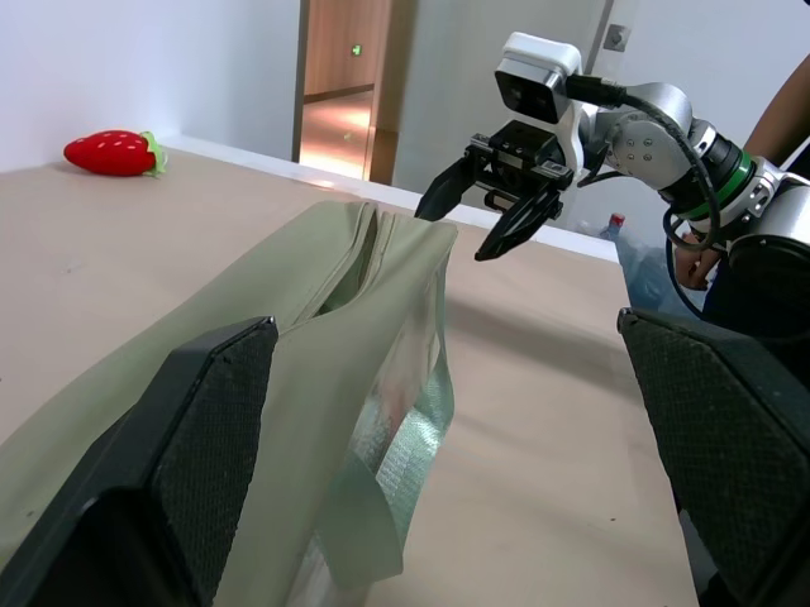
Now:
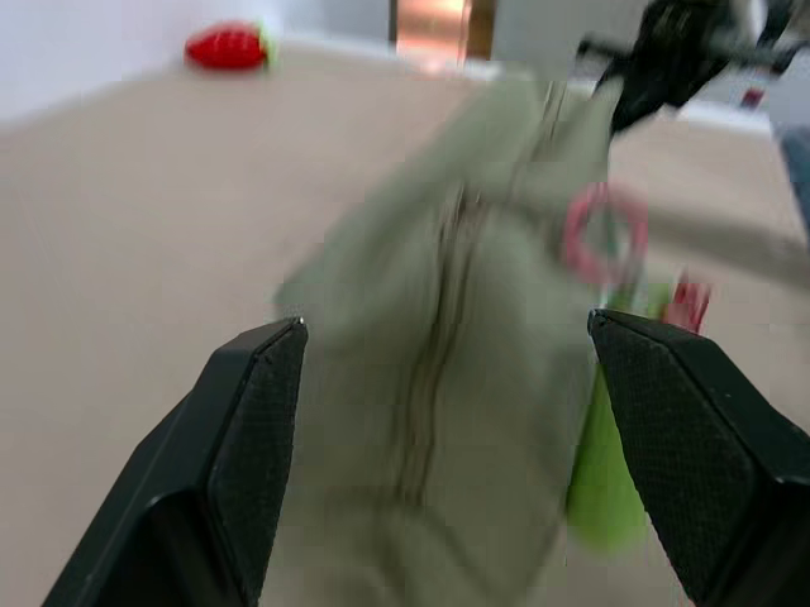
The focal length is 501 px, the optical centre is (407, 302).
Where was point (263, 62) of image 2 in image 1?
[150, 169]
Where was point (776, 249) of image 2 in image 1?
[615, 363]
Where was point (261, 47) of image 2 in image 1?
[149, 154]
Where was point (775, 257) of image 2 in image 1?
[614, 370]
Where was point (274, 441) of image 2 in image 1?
on the gripper
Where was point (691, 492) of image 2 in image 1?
on the gripper
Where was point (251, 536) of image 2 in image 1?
on the gripper
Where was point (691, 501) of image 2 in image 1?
on the gripper
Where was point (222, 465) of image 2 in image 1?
on the gripper
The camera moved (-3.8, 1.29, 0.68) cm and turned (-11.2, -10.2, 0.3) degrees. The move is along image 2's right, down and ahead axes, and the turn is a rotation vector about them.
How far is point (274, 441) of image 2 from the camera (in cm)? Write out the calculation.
In image 1: it moves with the camera, so can't triangulate
Depth ≈ 7.7 cm
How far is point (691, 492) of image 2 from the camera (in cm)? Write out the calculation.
In image 1: it moves with the camera, so can't triangulate
Depth ≈ 6.8 cm
